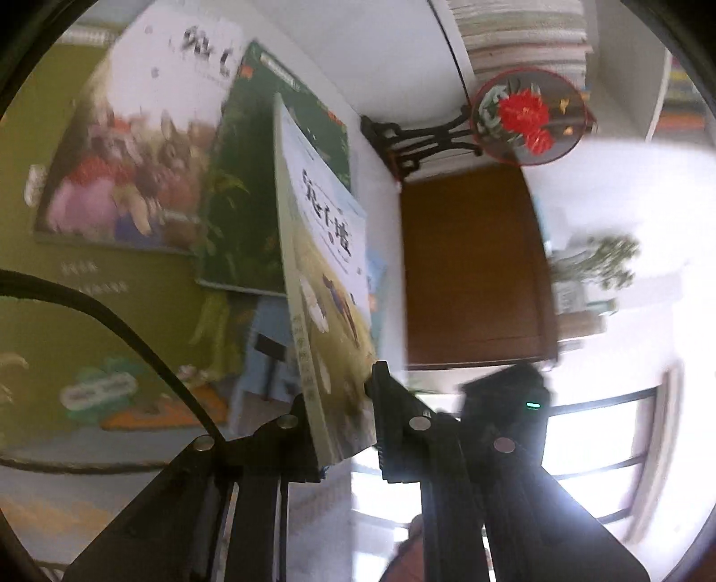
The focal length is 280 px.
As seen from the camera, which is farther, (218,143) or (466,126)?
(466,126)

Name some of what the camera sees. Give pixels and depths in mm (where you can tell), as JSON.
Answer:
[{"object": "dark green book", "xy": [251, 188], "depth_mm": 135}, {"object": "rabbit book", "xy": [329, 287]}, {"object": "white table", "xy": [377, 195], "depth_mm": 345}, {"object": "large olive book", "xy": [103, 296]}]

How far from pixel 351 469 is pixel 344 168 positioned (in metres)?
0.282

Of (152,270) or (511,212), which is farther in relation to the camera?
(511,212)

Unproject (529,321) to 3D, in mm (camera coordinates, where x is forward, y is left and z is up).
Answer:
(344, -256, -34)

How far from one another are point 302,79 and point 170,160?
7.25 inches

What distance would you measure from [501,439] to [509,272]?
1.236 ft

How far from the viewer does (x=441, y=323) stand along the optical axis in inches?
16.23

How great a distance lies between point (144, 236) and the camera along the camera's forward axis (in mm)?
87

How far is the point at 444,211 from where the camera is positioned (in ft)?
1.504

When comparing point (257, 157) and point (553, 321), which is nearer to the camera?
point (257, 157)

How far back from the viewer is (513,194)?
0.396 m

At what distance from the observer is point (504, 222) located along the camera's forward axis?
397 millimetres

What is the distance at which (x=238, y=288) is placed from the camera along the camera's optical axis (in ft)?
0.419

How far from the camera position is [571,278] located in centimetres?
71.7

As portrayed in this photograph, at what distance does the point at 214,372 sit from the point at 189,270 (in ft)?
0.161

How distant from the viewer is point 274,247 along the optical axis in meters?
0.148

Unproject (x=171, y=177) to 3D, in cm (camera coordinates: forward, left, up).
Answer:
(9.5, 8.3, 5.5)
